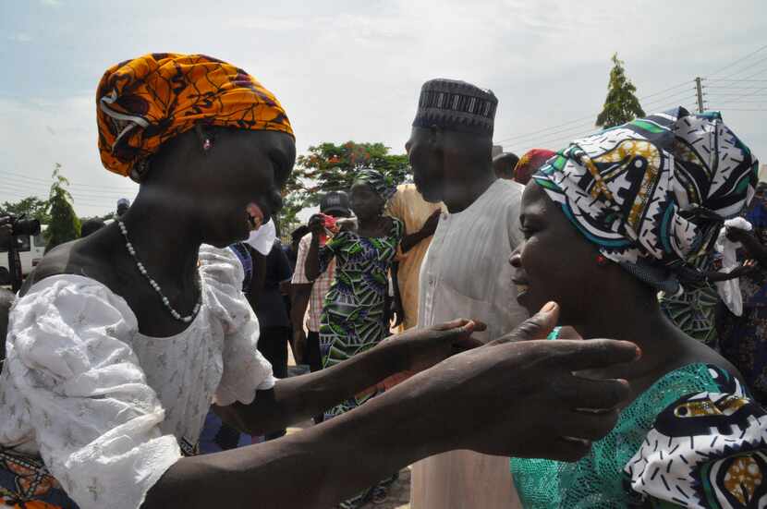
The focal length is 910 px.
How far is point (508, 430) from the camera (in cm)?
107.5
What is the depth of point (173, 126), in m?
1.328
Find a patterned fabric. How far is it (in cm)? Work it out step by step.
Pixel: (653, 189)
Opposite edges: (553, 200), (755, 173)
Span in pixels = √((755 - 553)² + (200 - 173)²) = 204 px
Real span ≈ 29.5 cm
Depth = focal length · real span / span in pixels = 910 · 29.5 / 204 = 131.6 cm
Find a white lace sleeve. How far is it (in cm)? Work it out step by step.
Pixel: (235, 327)
Opposite edges: (214, 248), (249, 401)
Span in pixels = √((249 - 214)² + (401 - 248)²) = 157 px
Real span ≈ 26.0 cm
Depth = focal length · real span / span in pixels = 910 · 26.0 / 157 = 150.7 cm
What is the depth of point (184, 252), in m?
1.384
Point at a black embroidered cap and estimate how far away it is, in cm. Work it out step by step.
Pixel: (456, 107)
Opposite edges: (418, 102), (494, 113)
Span in pixels = √((494 - 418)² + (113 - 102)²) = 77 px
Real span ≈ 17.2 cm
Depth = focal length · real span / span in pixels = 910 · 17.2 / 77 = 203.3 cm
